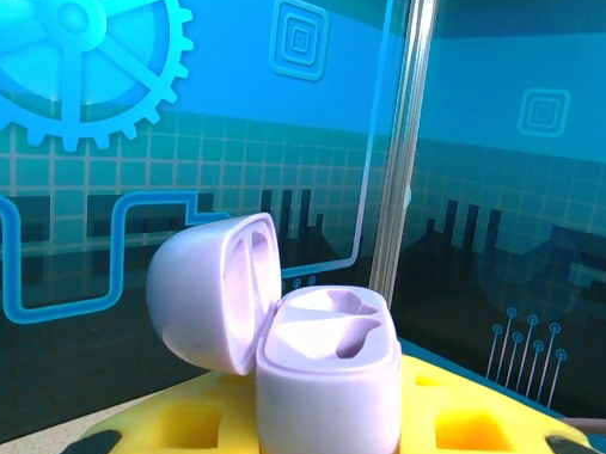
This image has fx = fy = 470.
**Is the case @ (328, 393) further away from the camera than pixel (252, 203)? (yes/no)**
No

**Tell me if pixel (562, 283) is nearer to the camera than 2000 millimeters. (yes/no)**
Yes

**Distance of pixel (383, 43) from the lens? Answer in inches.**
I'd say 33.3 inches.

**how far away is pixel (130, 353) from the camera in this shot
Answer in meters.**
Roughly 0.650 meters from the viewpoint.

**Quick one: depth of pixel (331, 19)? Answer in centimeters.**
75.4 centimeters, roughly.

